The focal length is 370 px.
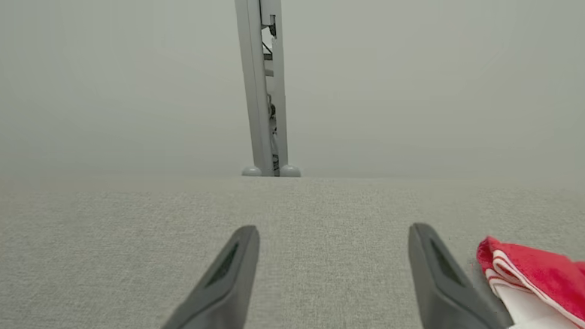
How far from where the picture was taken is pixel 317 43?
638mm

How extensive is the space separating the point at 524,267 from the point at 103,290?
280 millimetres

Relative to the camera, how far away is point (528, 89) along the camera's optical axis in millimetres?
627

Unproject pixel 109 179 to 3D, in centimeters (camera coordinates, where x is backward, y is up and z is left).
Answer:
(-42.8, -1.8, 20.2)

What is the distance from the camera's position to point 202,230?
31.6 cm

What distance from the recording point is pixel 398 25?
24.11 inches

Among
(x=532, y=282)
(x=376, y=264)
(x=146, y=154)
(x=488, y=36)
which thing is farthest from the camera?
(x=146, y=154)

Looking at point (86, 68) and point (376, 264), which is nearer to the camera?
point (376, 264)

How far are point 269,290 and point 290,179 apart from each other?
0.185 m

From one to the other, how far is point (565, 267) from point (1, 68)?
0.855 meters

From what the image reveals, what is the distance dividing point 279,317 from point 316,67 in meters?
0.505

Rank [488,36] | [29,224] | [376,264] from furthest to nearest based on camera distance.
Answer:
[488,36] → [29,224] → [376,264]

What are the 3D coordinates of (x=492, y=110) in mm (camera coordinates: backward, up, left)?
(-649, 99, -357)

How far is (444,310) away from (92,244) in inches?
11.75

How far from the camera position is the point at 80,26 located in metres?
0.652

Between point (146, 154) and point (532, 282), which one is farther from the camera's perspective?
point (146, 154)

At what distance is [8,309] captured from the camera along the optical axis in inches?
9.41

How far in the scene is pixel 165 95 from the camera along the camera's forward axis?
68.9 cm

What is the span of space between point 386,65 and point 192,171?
41.4cm

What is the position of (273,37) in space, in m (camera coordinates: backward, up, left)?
(-0.646, 0.209, 0.032)

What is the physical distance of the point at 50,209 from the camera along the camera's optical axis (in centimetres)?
35.9

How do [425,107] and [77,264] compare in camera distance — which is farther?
[425,107]

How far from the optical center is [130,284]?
25.7 cm
